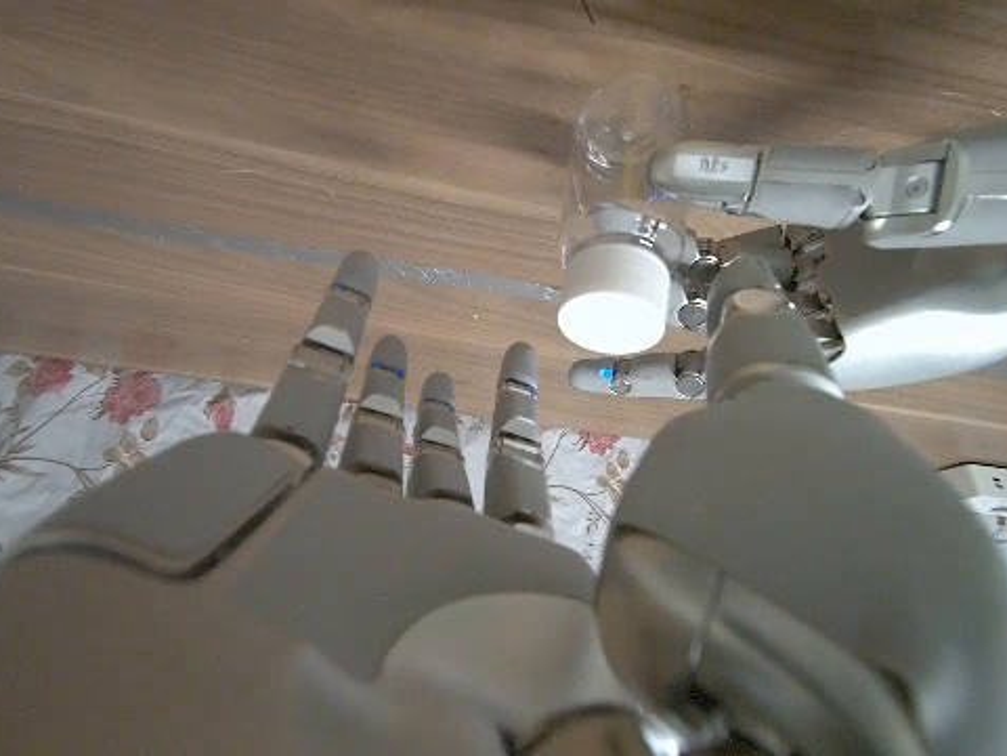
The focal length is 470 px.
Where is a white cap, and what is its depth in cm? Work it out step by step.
Location: (617, 284)
Opposite edges: (564, 289), (666, 306)
Apparent span = sqrt((666 - 564)^2 + (306 - 289)^2) = 103 px
True span: about 3.3 cm
Depth = focal length * true span / apparent span = 470 * 3.3 / 103 = 15.1 cm
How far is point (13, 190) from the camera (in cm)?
31.3
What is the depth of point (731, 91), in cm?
23.3
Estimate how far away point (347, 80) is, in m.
0.239
